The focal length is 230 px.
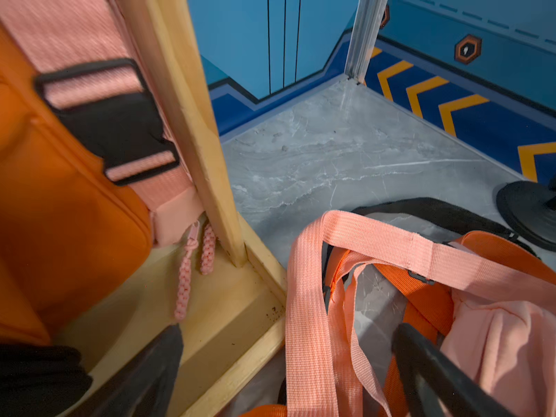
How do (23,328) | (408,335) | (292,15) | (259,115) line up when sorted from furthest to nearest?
(259,115) > (292,15) > (23,328) > (408,335)

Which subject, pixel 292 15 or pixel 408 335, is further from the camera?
pixel 292 15

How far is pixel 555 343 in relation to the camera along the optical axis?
6.46 inches

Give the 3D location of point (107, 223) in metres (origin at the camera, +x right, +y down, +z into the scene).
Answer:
(-0.124, 0.010, 0.178)

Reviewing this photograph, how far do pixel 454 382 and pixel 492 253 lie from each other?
1.076 feet

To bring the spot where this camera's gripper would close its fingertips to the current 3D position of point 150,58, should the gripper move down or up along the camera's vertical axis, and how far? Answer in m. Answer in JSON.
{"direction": "up", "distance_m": 0.114}

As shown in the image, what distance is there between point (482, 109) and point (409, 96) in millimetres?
150

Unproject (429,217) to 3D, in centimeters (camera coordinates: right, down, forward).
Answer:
(22.3, 1.2, 33.0)

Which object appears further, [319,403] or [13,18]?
[319,403]

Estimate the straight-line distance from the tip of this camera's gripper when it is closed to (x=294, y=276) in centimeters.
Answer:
12.2

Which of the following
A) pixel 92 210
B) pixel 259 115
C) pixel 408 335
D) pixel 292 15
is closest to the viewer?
pixel 408 335

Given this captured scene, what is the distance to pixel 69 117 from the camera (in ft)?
0.376

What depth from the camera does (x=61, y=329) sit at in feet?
0.835

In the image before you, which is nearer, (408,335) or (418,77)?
(408,335)

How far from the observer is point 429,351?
0.241ft

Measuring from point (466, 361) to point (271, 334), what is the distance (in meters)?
0.158

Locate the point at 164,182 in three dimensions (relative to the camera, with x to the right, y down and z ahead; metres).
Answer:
(-0.084, -0.018, 0.179)

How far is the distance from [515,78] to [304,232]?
1.590 feet

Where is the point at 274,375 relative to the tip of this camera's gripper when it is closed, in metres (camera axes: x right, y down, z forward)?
(-0.009, 0.107, 0.141)

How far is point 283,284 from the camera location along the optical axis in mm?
236

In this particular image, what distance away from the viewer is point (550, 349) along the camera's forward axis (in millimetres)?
163

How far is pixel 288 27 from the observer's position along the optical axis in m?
0.419

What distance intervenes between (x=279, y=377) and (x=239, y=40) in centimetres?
43.8

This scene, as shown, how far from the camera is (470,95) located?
17.64 inches

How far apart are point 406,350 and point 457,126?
58.2cm

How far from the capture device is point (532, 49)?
355 millimetres

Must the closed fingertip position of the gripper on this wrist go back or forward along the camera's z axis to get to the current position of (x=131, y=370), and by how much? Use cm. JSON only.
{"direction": "back", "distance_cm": 2.3}
